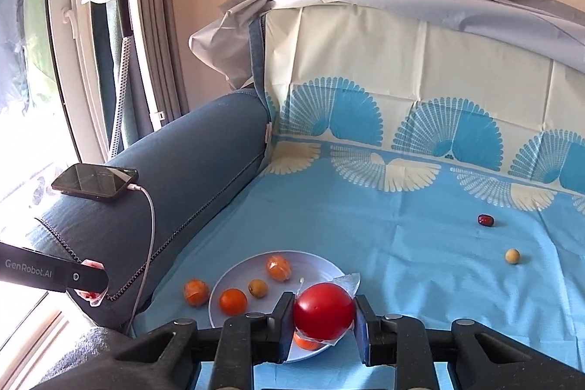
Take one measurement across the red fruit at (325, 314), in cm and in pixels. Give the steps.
Physical size ≈ 2.3 cm
Edges: (303, 292), (344, 332)
Size in the image = √((344 − 303)² + (332 − 292)²) = 57 px
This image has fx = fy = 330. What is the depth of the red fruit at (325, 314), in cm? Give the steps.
Distance = focal length × physical size ÷ size in the image = 330 × 2.3 ÷ 57 = 13.3 cm
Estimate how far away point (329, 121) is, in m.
0.770
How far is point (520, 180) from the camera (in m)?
0.689
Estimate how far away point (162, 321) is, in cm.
39.7
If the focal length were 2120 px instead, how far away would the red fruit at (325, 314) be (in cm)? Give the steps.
Distance = focal length × physical size ÷ size in the image = 2120 × 2.3 ÷ 57 = 85.5 cm
